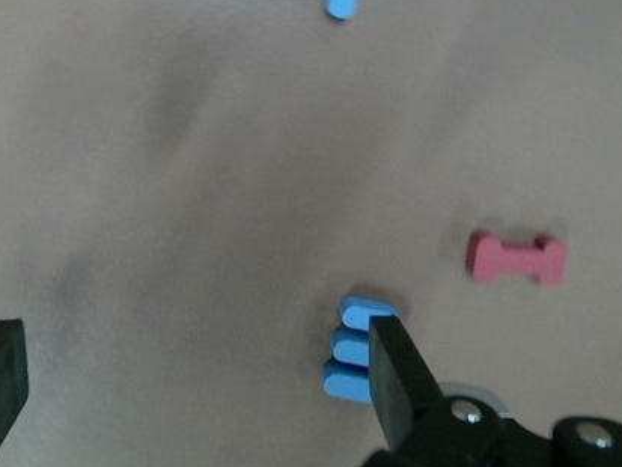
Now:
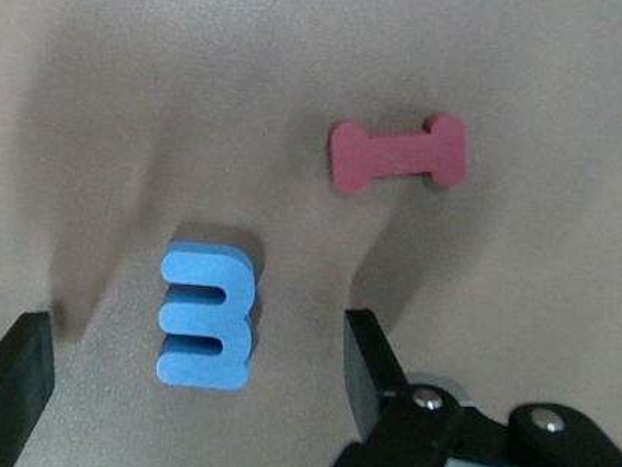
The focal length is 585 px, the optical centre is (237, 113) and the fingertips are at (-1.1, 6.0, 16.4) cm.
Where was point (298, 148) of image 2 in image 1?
[446, 246]
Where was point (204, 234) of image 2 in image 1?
[370, 294]
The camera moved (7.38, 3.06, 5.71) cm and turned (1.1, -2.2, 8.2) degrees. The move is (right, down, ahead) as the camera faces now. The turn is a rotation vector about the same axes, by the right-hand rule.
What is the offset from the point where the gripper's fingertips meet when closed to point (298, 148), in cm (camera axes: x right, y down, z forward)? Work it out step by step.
Same point in image 1: (446, 246)
Lens distortion: small
Corrected for the turn = (446, 246) rotated by (-1.1, 2.2, -8.2) degrees = (491, 226)
Disparity in x = 491 - 298 = 193 px
Pixels from centre = 491 - 237 = 254 px
Depth = (focal length · move right - pixels from centre · move ahead) / disparity = (585 · 7.38 - 254 · 5.71) / 193 = (4317.3 - 1450.34) / 193 = 2866.96 / 193 = 14.9 cm
Right of the camera = (x - centre x) · depth / focal length = (298 - 237) · 14.9 / 585 = 1.6 cm
Down from the camera = (y - centre y) · depth / focal length = (148 - 113) · 14.9 / 585 = 0.9 cm
Offset = (right, down, depth) - fingertips = (1.6, 0.9, 14.9) - (-1.1, 6.0, 16.4) = (2.7, -5.1, -1.5) cm
Between the fingers? no
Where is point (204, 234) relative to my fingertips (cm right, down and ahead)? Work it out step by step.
Same point in image 1: (370, 294)
Lens distortion: small
Corrected for the turn = (370, 294) rotated by (-1.1, 2.2, -8.2) degrees = (420, 285)
Disparity in x = 420 - 204 = 216 px
Pixels from centre = 420 - 237 = 183 px
Depth = (focal length · move right - pixels from centre · move ahead) / disparity = (585 · 7.38 - 183 · 5.71) / 216 = (4317.3 - 1044.93) / 216 = 3272.37 / 216 = 15.1 cm
Right of the camera = (x - centre x) · depth / focal length = (204 - 237) · 15.1 / 585 = -0.9 cm
Down from the camera = (y - centre y) · depth / focal length = (234 - 113) · 15.1 / 585 = 3.1 cm
Offset = (right, down, depth) - fingertips = (-0.9, 3.1, 15.1) - (-1.1, 6.0, 16.4) = (0.2, -2.9, -1.3) cm
Between the fingers? no
